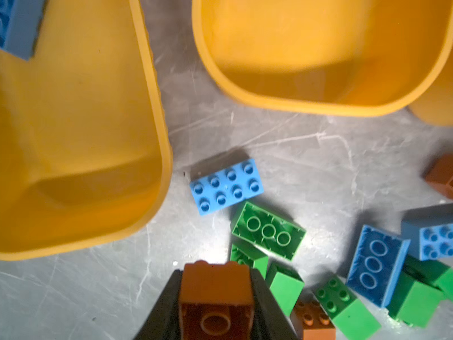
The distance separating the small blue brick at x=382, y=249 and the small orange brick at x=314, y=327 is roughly 0.095 m.
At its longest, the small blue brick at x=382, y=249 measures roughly 0.062 m.
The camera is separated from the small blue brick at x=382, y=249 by 0.179 m.
